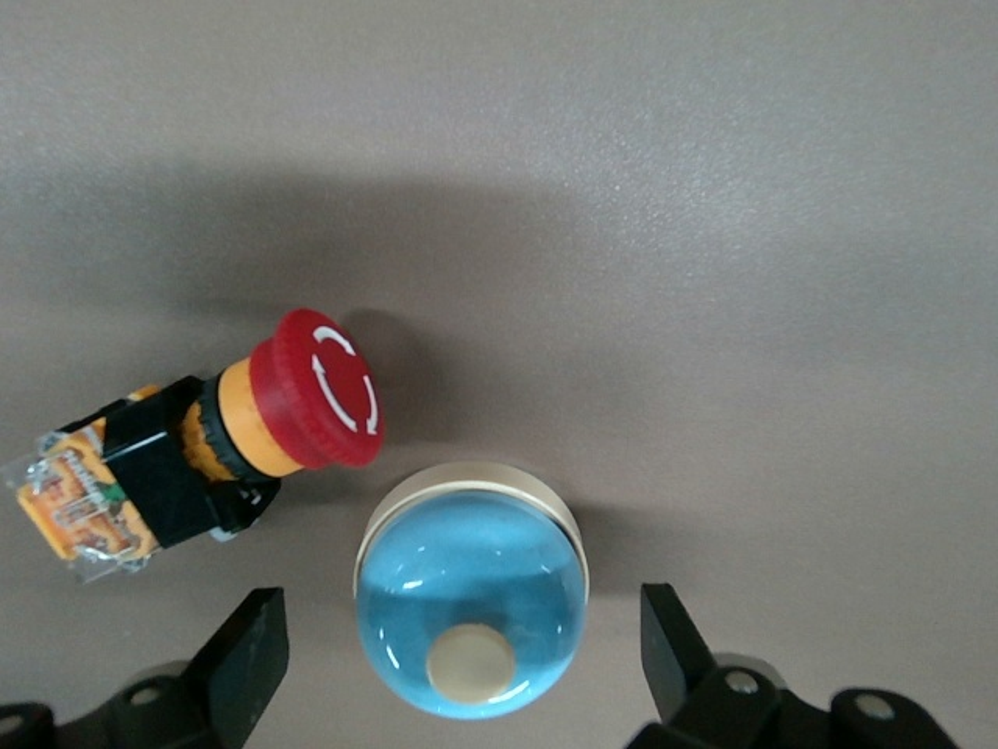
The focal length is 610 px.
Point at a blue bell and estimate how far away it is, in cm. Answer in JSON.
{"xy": [471, 609], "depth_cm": 13.6}
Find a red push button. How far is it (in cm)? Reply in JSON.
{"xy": [322, 392], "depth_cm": 12.7}
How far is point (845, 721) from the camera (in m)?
0.093
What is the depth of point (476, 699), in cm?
13.6
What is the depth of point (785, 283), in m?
0.154
